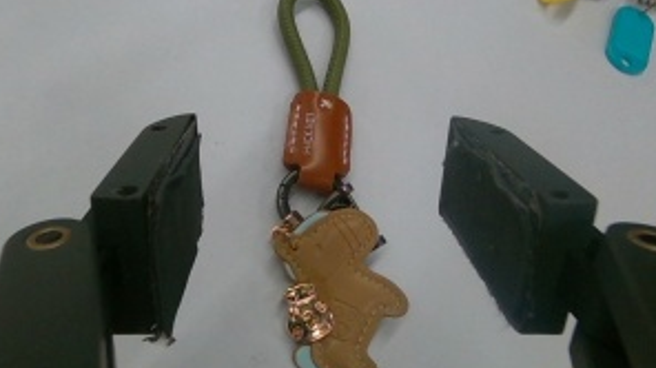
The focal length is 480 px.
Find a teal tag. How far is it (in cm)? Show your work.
Position in the image: (632, 27)
Edges: (610, 36), (649, 44)
Apparent size = √((649 − 610)² + (44 − 36)²) = 40 px
Real size ≈ 2.1 cm
Depth = focal length × real size ÷ apparent size = 480 × 2.1 ÷ 40 = 25.2 cm
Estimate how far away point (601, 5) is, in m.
0.26
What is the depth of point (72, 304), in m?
0.06
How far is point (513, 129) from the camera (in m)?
0.22
